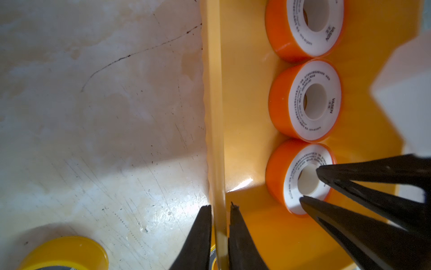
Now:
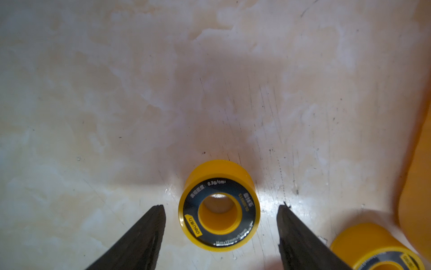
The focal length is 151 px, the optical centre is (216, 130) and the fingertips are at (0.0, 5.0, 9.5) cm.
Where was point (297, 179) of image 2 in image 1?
[142, 220]
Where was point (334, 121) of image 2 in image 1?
[153, 163]
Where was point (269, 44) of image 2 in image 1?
[60, 123]
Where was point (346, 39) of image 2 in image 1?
[135, 99]
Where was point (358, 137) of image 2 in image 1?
[179, 168]
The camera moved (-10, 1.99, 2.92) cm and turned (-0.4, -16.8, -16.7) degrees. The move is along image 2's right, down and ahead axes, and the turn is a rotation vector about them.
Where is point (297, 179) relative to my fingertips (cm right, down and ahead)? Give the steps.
Same point in image 1: (142, 220)
Lens distortion: small
Corrected for the turn = (142, 220) rotated by (0.4, 16.8, 16.7) degrees = (172, 193)
Shift in x = 172 - 297 = -125 px
Pixels from centre = 172 - 216 = -44 px
Depth = (focal length * move right - pixels from centre * move ahead) / shift = (151 * (-10) - (-44) * 2.92) / (-125) = (-1510 - (-128.48)) / (-125) = -1381.52 / (-125) = 11.1 cm
Right of the camera ≈ 6.0 cm
Down from the camera ≈ 3.3 cm
From the fingertips = (right, down, depth) - fingertips = (6.0, 3.3, 11.1) - (0.0, 5.0, 9.5) = (6.0, -1.7, 1.6) cm
Between the fingers? no
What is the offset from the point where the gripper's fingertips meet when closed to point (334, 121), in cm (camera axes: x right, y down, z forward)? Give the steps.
Same point in image 1: (153, 163)
Lens distortion: small
Corrected for the turn = (153, 163) rotated by (0.4, 16.8, 16.7) degrees = (194, 148)
Shift in x = 194 - 334 = -140 px
Pixels from centre = 194 - 216 = -22 px
Depth = (focal length * move right - pixels from centre * move ahead) / shift = (151 * (-10) - (-22) * 2.92) / (-140) = (-1510 - (-64.24)) / (-140) = -1445.76 / (-140) = 10.3 cm
Right of the camera = (x - centre x) * depth / focal length = (334 - 216) * 10.3 / 151 = 8.0 cm
Down from the camera = (y - centre y) * depth / focal length = (121 - 130) * 10.3 / 151 = -0.6 cm
From the fingertips = (right, down, depth) - fingertips = (8.0, -0.6, 10.3) - (0.0, 5.0, 9.5) = (8.0, -5.6, 0.8) cm
Between the fingers? no
